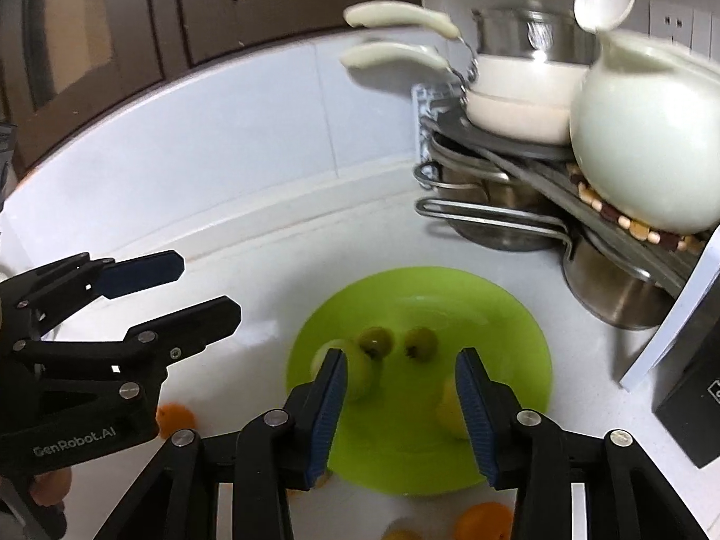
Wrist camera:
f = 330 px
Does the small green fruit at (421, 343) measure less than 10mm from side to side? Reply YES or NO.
NO.
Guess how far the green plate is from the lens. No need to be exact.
Approximately 210mm.
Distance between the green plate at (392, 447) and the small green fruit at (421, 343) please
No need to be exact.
Close to 90mm.
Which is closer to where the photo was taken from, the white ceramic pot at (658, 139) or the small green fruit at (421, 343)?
The nearer one is the white ceramic pot.
